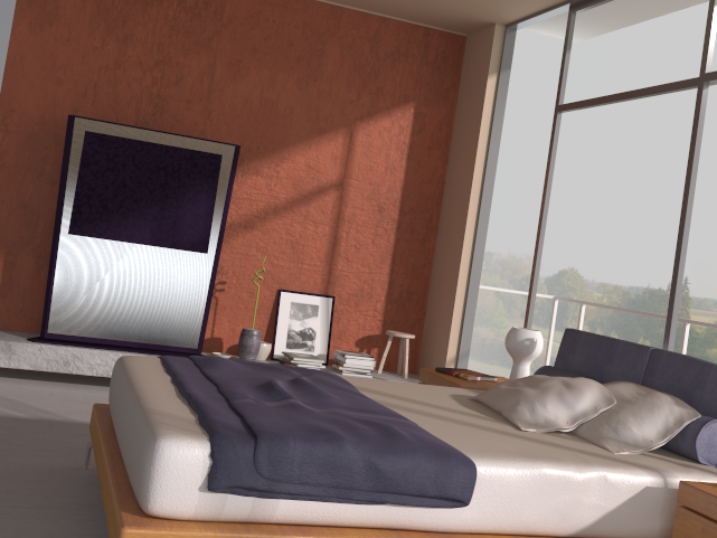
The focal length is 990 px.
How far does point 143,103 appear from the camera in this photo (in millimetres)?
7538

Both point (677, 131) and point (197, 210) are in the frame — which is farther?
point (677, 131)

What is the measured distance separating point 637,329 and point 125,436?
2136cm

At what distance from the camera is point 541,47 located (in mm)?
24723

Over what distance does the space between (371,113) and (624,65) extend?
17.5 m

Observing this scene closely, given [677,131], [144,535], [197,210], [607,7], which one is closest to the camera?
[144,535]

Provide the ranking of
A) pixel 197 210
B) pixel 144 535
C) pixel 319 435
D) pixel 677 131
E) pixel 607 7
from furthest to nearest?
pixel 677 131, pixel 197 210, pixel 607 7, pixel 319 435, pixel 144 535

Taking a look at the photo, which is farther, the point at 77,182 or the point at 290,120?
the point at 290,120

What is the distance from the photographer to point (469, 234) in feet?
25.4

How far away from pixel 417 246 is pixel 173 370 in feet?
13.7

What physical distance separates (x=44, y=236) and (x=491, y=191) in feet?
11.0

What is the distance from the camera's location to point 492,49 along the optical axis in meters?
7.71

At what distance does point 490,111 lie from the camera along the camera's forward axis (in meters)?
7.73

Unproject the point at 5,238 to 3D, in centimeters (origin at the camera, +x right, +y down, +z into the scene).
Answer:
(-253, -22, 732)

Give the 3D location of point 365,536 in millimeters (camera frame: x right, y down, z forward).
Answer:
(24, 848, 3220)

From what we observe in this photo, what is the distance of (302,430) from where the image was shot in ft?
10.8

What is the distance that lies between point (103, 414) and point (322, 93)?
400 centimetres

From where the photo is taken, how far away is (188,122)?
25.1ft

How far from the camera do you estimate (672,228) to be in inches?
919

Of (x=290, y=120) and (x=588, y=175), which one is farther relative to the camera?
(x=588, y=175)

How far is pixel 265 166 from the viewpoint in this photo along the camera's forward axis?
7831 mm

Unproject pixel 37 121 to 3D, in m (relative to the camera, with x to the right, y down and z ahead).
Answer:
(-2.32, -1.08, 7.33)

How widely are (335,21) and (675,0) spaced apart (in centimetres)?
278
